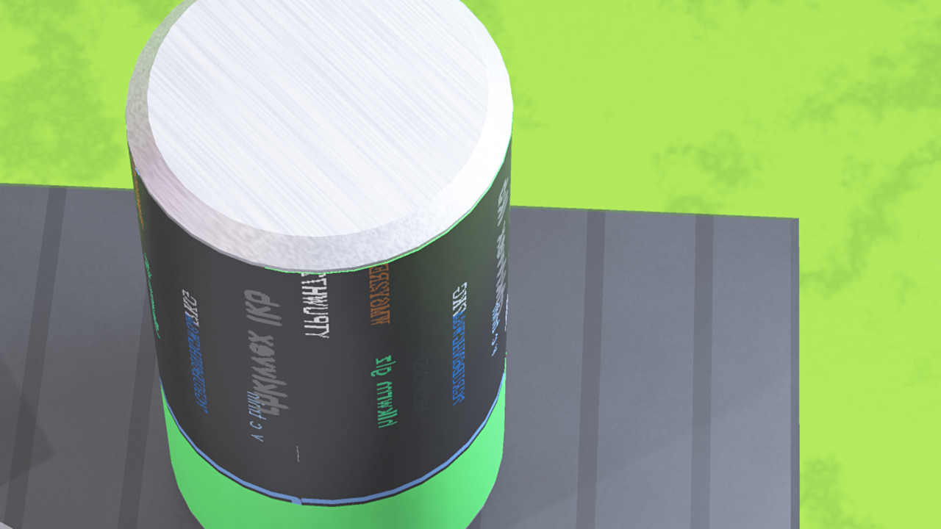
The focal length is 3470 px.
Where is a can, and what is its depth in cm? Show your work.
Position in the image: (326, 258)
Endpoints: (144, 264), (508, 264)
Size in pixels = 508 − 144 = 364 px
True size ≈ 6.4 cm
Depth = focal length × true size / size in pixels = 3470 × 6.4 / 364 = 61.0 cm
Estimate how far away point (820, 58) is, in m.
1.52
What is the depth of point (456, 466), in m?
0.65
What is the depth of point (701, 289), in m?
0.71
